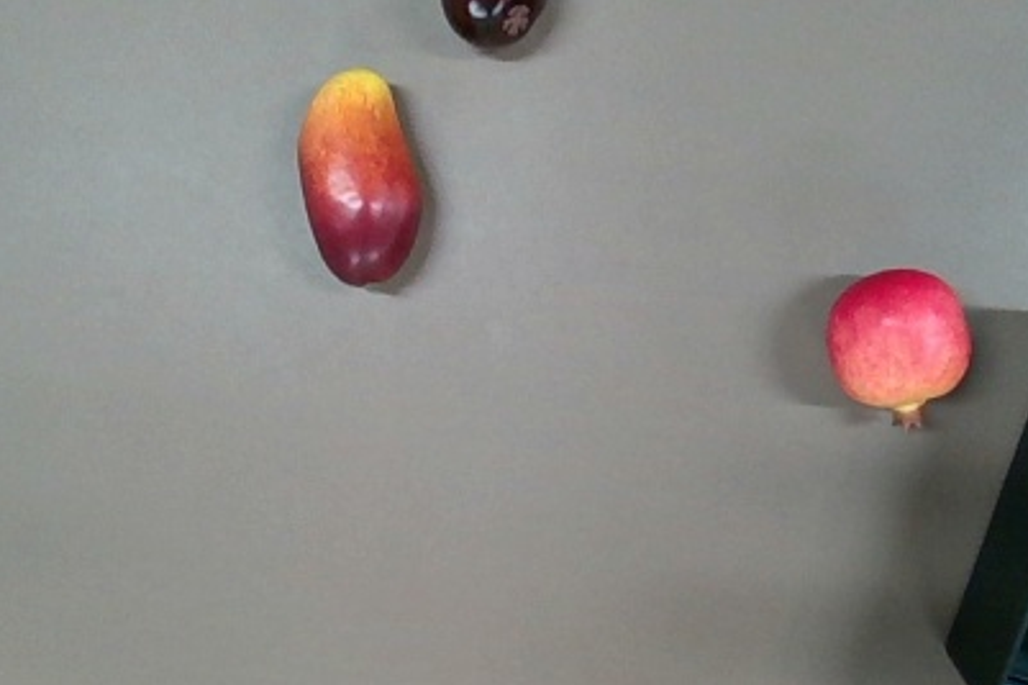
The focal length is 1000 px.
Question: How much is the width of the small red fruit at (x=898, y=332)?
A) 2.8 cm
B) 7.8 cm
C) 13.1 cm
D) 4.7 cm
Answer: B) 7.8 cm

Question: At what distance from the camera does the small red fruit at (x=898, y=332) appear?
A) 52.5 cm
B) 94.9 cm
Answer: A) 52.5 cm

